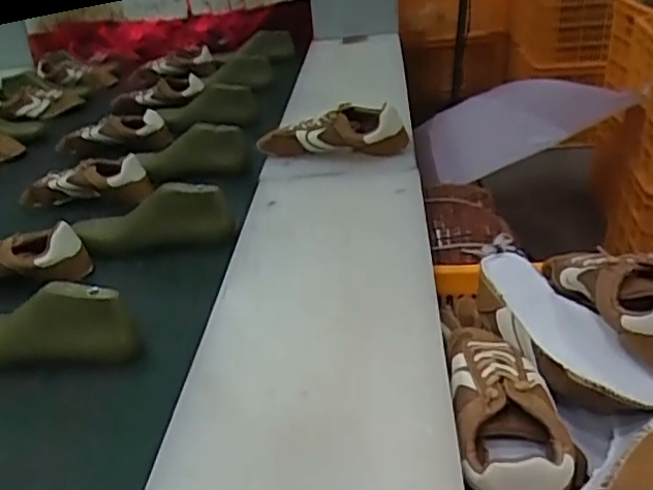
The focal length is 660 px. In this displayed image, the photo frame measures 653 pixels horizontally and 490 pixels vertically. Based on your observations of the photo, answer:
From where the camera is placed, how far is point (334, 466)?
1.628 feet

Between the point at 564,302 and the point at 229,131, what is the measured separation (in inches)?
24.82

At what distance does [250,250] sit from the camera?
0.863 meters

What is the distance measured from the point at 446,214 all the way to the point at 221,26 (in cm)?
115.2

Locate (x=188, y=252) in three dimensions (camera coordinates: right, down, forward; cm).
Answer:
(-18.7, 1.0, 88.7)

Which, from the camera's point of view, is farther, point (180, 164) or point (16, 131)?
point (16, 131)

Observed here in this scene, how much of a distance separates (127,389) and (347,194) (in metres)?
0.416

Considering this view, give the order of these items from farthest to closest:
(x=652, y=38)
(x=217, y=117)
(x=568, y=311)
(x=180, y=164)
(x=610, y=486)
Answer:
(x=652, y=38)
(x=217, y=117)
(x=180, y=164)
(x=568, y=311)
(x=610, y=486)

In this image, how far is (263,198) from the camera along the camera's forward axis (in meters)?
0.963

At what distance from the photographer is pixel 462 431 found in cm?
58.0

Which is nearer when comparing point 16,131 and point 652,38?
point 16,131

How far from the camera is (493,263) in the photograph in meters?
0.749

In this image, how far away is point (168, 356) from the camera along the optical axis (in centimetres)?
73.2

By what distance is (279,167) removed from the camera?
3.450 ft

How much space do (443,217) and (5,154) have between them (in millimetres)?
890

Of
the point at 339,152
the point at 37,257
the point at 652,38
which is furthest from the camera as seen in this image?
the point at 652,38

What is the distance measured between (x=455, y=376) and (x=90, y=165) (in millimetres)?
725

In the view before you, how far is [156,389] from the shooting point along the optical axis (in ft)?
2.293

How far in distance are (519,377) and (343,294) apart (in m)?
0.238

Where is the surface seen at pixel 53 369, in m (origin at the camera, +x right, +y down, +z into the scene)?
(-0.299, 0.136, 0.707)

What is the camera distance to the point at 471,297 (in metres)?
0.930

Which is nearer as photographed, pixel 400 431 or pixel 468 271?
pixel 400 431

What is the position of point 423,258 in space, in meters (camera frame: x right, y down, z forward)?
(0.115, 0.017, 0.796)
